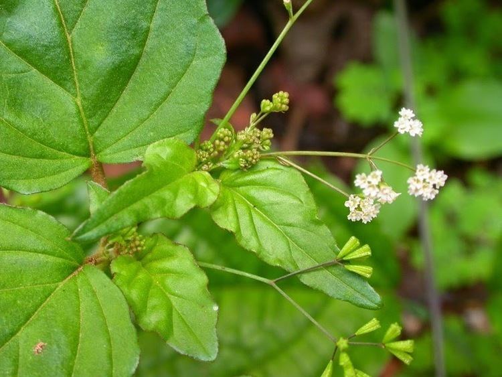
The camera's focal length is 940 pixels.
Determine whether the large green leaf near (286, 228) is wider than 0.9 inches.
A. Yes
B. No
B

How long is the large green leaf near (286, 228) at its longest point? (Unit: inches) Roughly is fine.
1 inch.

